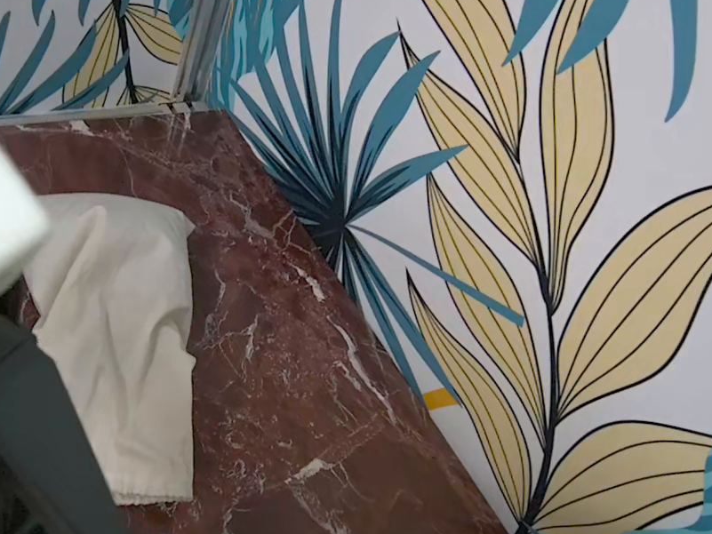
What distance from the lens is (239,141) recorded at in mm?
803

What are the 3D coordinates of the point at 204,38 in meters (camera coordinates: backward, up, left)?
(-0.800, 0.274, 0.204)

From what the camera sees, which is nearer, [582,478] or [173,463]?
[173,463]

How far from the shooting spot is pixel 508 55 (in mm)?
551

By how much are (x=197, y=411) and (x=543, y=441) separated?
1.041ft

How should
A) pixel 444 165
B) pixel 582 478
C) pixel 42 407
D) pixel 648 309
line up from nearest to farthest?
pixel 42 407
pixel 648 309
pixel 582 478
pixel 444 165

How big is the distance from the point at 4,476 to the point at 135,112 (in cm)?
71.1

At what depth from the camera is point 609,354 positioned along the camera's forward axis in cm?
53.0

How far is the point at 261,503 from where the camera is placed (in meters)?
0.494

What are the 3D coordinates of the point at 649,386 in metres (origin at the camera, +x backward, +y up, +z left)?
(-0.513, -0.091, -0.219)

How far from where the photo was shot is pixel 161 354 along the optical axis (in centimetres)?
47.9

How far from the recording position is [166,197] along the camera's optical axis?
0.675m

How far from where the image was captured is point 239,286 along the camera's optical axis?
2.106ft

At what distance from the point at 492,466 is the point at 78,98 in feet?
2.133

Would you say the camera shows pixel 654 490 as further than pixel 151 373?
Yes

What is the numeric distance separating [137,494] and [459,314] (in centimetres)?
34.7

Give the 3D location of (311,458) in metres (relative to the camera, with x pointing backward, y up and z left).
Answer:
(-0.548, -0.168, 0.044)

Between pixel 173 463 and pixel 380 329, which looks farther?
pixel 380 329

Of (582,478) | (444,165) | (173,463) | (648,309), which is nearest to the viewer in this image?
(173,463)

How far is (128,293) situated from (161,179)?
0.784 feet

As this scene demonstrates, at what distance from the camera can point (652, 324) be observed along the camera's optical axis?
0.506m

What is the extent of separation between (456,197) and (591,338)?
0.543 feet

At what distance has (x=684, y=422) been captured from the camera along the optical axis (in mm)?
499
